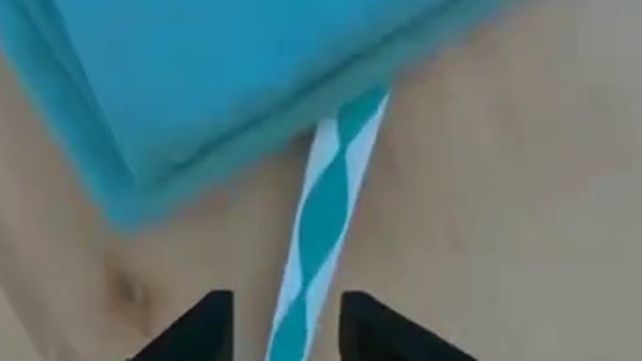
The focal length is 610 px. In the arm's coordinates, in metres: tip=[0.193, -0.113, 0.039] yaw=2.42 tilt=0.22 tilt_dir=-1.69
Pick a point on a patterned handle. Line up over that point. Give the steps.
Patterned handle: at (347, 133)
Where the gripper would land: (296, 267)
Error right in the picture: about 0.011 m
Error up in the picture: about 0.033 m
Picture right, in the arm's axes = (cos(yaw), sin(yaw)) = (cos(2.42), sin(2.42)) = (-0.751, 0.661)
Picture up, in the arm's axes = (-sin(yaw), cos(yaw)) = (-0.661, -0.751)
Move = error right * picture right + error up * picture up = 0.011 * (-0.751, 0.661) + 0.033 * (-0.661, -0.751) = (-0.030, -0.018) m
Goal = tip + move = (0.193, -0.113) + (-0.030, -0.018) = (0.163, -0.131) m
Length of the move = sqrt((-0.030)^2 + (-0.018)^2) = 0.035 m
Lined up before moving (within 0.02 m)? 0.035 >= 0.02, so no
